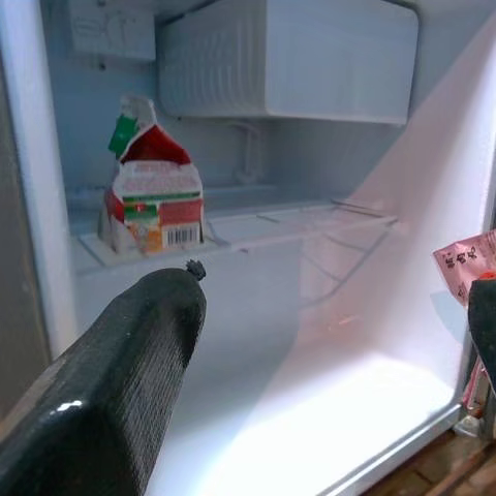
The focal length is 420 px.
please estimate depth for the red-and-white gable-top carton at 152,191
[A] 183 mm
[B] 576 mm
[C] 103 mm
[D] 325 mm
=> [D] 325 mm
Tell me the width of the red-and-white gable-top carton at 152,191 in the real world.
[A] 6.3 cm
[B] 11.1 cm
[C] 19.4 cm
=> [A] 6.3 cm
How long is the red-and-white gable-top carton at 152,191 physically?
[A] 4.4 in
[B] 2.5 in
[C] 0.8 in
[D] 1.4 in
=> [A] 4.4 in
